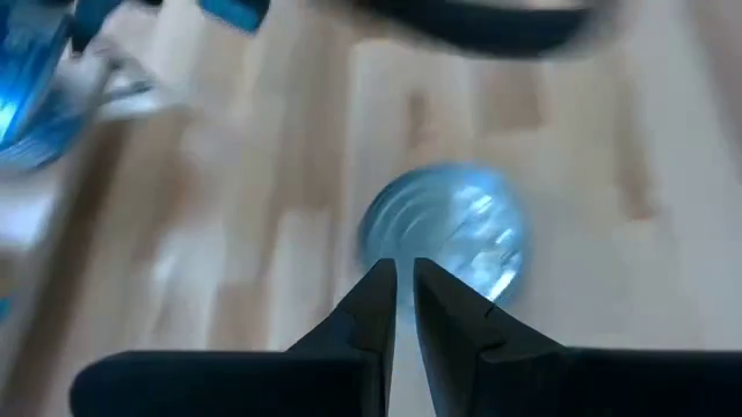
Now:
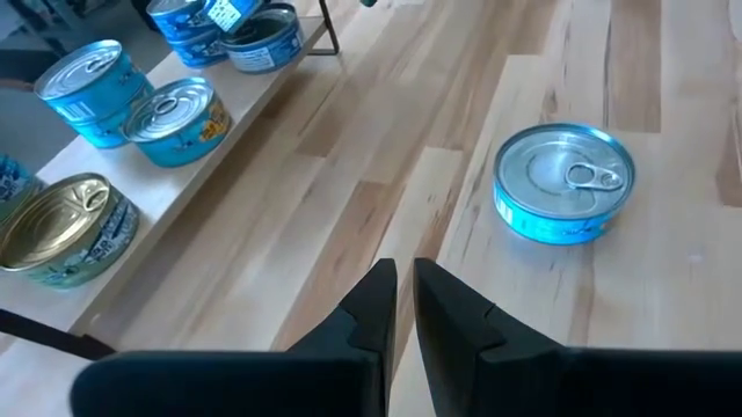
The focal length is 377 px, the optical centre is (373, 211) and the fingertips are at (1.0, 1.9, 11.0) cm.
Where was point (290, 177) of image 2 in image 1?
[135, 302]
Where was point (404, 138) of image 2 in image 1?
[254, 208]
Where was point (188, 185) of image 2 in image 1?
out of view
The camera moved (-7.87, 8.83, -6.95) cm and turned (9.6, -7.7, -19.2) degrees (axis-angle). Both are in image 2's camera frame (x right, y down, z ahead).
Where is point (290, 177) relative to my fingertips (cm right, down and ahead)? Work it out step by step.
Match in image 1: (135, 302)
Lens distortion: small
Corrected for the turn = (135, 302) rotated by (-9.6, 7.7, 19.2) degrees = (167, 287)
Parallax in x = 167 - 290 = -123 px
Pixels from centre = 167 - 373 = -206 px
Depth = (focal length × move right - pixels from centre × move ahead) / parallax = (377 × (-7.87) - (-206) × (-6.95)) / (-123) = (-2966.99 - 1431.7) / (-123) = -4398.69 / (-123) = 35.8 cm
Right of the camera = (x - centre x) × depth / focal length = (290 - 373) × 35.8 / 377 = -7.9 cm
Down from the camera = (y - centre y) × depth / focal length = (177 - 211) × 35.8 / 377 = -3.2 cm
From the fingertips = (right, down, depth) - fingertips = (-7.9, -3.2, 35.8) - (1.0, 1.9, 11.0) = (-8.9, -5.1, 24.8) cm
Would the fingertips close on that exact spot? no
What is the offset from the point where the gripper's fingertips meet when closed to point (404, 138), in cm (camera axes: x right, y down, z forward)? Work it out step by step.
Match in image 1: (254, 208)
Lens distortion: small
Corrected for the turn = (254, 208) rotated by (-9.6, 7.7, 19.2) degrees = (304, 240)
Parallax in y = 240 - 138 = 102 px
Pixels from centre = 240 - 211 = 29 px
Depth = (focal length × move down - pixels from centre × move ahead) / parallax = (377 × 8.83 - 29 × (-6.95)) / 102 = (3328.91 - (-201.55)) / 102 = 3530.46 / 102 = 34.6 cm
Right of the camera = (x - centre x) × depth / focal length = (404 - 373) × 34.6 / 377 = 2.8 cm
Down from the camera = (y - centre y) × depth / focal length = (138 - 211) × 34.6 / 377 = -6.7 cm
From the fingertips = (right, down, depth) - fingertips = (2.8, -6.7, 34.6) - (1.0, 1.9, 11.0) = (1.8, -8.6, 23.6) cm
Would the fingertips close on that exact spot? no
